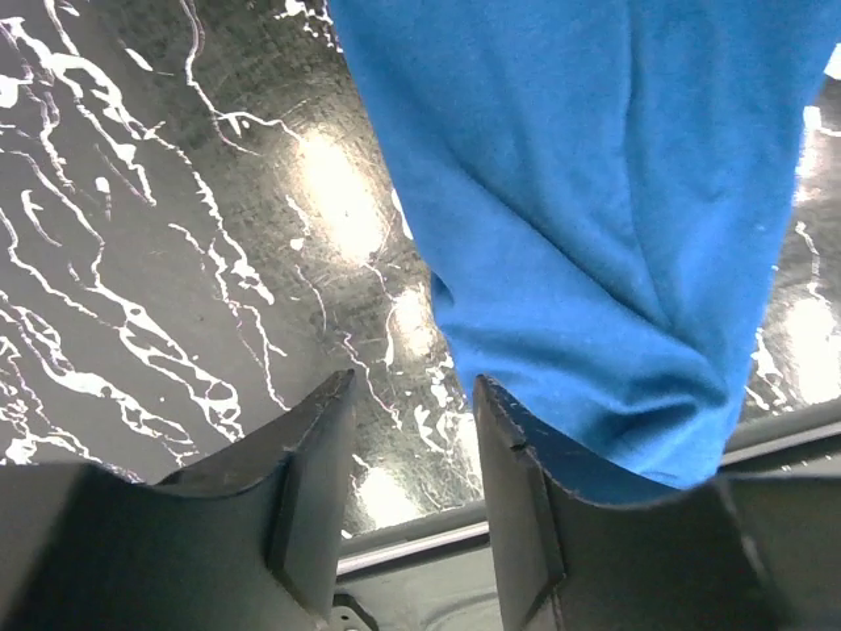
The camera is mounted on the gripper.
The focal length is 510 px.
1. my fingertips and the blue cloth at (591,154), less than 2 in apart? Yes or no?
No.
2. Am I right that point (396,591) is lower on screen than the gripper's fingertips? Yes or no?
Yes.
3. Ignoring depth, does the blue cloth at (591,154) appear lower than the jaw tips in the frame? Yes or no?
No.
